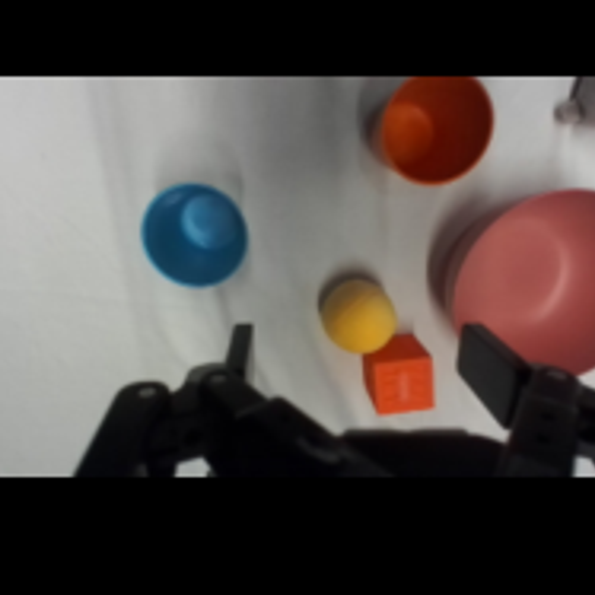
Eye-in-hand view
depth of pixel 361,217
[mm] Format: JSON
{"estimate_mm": 363}
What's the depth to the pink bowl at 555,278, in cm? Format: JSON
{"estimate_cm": 38.7}
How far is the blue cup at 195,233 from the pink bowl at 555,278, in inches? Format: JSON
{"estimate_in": 14.0}
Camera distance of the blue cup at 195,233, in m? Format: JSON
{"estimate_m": 0.359}
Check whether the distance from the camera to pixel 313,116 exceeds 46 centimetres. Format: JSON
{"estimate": false}
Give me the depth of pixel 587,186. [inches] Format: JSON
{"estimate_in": 14.3}
